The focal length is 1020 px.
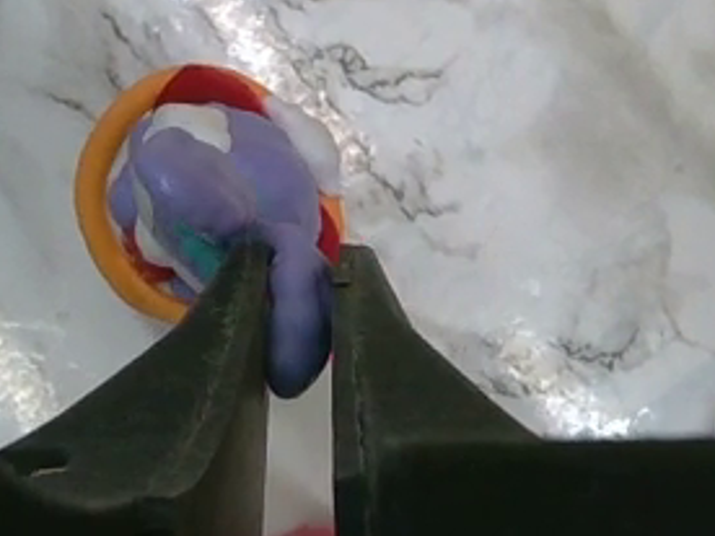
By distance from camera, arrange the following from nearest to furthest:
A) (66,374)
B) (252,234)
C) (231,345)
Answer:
1. (231,345)
2. (252,234)
3. (66,374)

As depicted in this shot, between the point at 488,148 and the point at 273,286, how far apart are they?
4.41 inches

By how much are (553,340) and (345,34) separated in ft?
0.286

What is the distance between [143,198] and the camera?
16.3 centimetres

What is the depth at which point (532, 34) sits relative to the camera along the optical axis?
0.243 m

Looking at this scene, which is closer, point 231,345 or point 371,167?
point 231,345

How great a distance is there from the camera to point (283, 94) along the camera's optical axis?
0.782 feet

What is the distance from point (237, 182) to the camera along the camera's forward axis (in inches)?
6.08

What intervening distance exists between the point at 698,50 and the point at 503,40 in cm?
4.8

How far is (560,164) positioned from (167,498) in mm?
191

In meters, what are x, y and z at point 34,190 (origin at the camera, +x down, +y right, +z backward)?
(-0.018, -0.075, -0.235)

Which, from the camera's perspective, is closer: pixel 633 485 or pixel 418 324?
pixel 633 485

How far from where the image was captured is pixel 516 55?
0.242 meters

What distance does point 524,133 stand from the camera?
243mm

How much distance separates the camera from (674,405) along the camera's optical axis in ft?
0.804

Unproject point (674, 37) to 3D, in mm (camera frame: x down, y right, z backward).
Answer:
(-57, 78, -245)

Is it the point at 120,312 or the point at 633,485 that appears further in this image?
the point at 120,312

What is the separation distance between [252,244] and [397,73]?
0.105m

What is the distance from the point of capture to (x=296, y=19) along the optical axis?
239mm

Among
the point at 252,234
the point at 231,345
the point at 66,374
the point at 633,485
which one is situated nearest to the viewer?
the point at 633,485

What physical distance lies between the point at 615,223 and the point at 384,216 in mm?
55

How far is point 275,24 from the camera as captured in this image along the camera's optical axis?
23.8cm

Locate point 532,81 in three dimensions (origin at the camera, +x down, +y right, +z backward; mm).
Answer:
(-45, 42, -243)
